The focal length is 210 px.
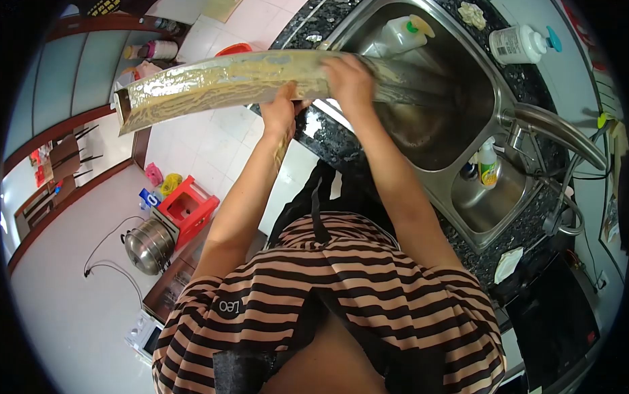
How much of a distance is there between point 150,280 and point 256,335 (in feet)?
4.597

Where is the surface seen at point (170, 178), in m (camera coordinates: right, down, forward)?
(-1.256, -0.172, 1.487)

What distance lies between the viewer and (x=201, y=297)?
200 mm

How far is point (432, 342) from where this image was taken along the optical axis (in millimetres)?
125

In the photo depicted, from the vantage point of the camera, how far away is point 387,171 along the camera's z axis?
350mm

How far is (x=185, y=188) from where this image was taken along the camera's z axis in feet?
4.617

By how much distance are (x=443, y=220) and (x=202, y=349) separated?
0.591 m

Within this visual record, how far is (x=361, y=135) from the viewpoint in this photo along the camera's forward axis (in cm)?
36.7

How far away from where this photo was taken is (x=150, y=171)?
1.576 m

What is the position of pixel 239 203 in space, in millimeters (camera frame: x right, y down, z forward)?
(-123, 10, 326)

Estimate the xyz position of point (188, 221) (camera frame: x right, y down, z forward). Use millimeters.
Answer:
(-894, 169, 1271)

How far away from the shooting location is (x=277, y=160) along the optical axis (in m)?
0.358

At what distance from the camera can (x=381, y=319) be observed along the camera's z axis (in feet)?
0.511

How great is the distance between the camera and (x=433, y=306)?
0.504 feet

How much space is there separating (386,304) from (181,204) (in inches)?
77.02
